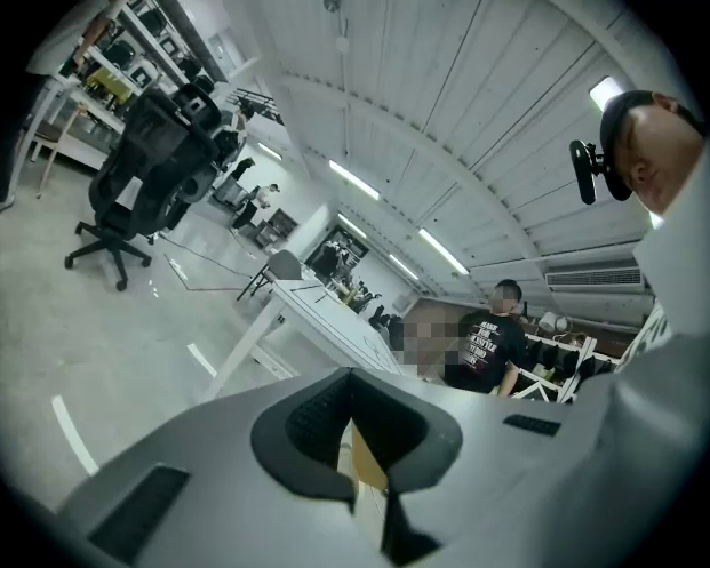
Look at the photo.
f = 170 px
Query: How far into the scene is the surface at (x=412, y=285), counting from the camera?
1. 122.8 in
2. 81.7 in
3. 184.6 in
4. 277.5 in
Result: 3. 184.6 in
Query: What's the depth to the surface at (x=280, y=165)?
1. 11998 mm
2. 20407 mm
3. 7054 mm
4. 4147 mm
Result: 4. 4147 mm
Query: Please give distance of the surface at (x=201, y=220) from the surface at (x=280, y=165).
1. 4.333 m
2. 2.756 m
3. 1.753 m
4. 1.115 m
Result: 2. 2.756 m
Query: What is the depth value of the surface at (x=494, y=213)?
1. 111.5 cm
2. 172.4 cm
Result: 2. 172.4 cm
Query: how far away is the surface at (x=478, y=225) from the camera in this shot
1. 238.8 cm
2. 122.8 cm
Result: 1. 238.8 cm
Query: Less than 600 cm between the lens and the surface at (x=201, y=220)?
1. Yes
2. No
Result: 1. Yes
